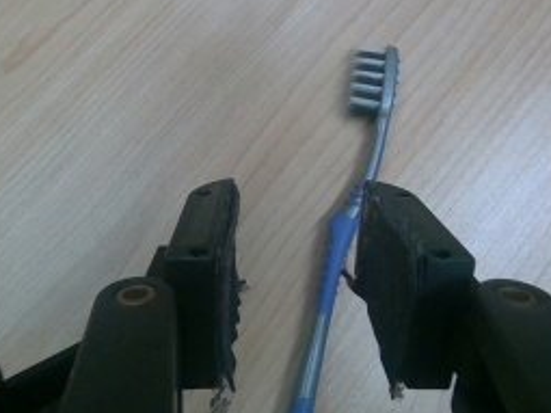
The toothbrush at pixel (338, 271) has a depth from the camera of 17.7 centimetres.
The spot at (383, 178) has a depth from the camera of 18.7 centimetres.
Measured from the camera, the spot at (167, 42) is 19.3 centimetres away.
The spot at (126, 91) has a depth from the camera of 19.0 centimetres.
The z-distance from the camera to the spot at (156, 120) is 18.9 centimetres.
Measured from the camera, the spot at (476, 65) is 19.2 centimetres away.
